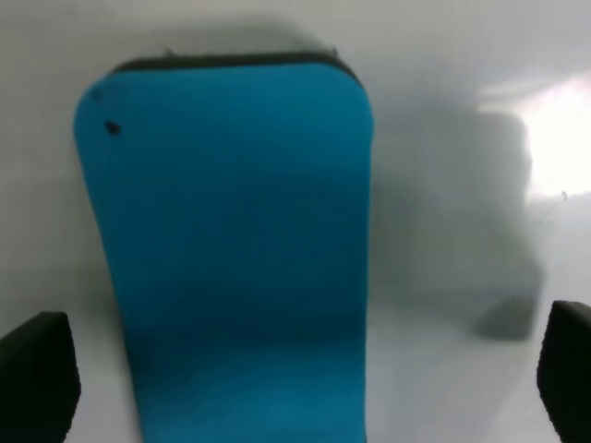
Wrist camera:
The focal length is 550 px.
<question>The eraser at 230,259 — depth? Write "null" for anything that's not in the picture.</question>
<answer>~4.3 inches.</answer>
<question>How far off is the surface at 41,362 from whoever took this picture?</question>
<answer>~4.1 inches.</answer>
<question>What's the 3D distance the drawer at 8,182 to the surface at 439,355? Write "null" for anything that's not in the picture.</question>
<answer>null</answer>
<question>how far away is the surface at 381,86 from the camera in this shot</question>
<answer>~4.1 inches.</answer>
